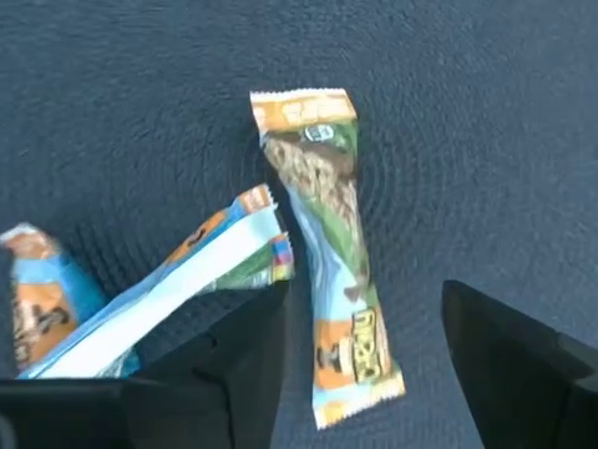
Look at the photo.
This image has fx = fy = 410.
<question>Distance of the point at <497, 242> relative to the blue-and-white bar at <160, 297>?</question>
<answer>Around 5.8 inches</answer>
<question>Depth reading at the point at <497, 242>?</question>
<answer>Around 7.2 inches</answer>
<question>What's farther from the viewpoint: the point at <556, 100> or the blue-and-white bar at <160, 297>?</question>
<answer>The point at <556, 100></answer>
<question>From where this photo was taken, how far away is the point at <578, 328>?</question>
<answer>Around 7.3 inches</answer>
<question>If you stretched a string from the point at <556, 100> straight to the point at <578, 328>, how long would it be?</question>
<answer>Around 4.3 inches</answer>
<question>How far away does the point at <394, 372> sit from the point where this was shot?</question>
<answer>Around 6.8 inches</answer>
<question>Need depth of the point at <90, 168> from the camera.</question>
<answer>Around 6.8 inches</answer>
<question>camera to the point at <572, 197> distance pls</question>
<answer>Around 7.2 inches</answer>
